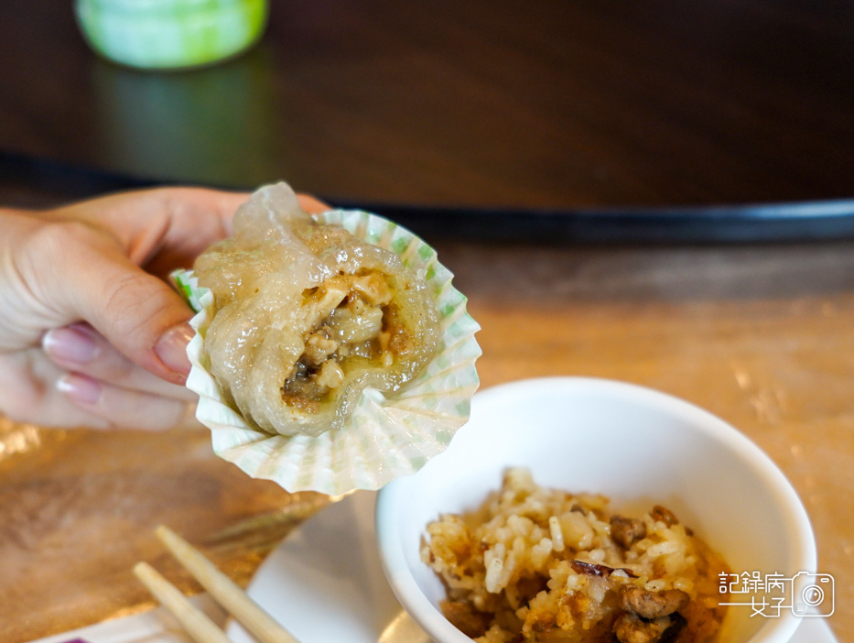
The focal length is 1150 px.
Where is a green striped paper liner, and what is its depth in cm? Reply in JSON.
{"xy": [376, 413], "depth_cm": 27.4}
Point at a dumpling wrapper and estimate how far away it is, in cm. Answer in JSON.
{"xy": [309, 317], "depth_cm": 26.9}
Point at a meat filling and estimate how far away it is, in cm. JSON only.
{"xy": [343, 333], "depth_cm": 27.5}
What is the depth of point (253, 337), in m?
0.27
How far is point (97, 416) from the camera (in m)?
0.37
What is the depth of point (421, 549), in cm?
28.9
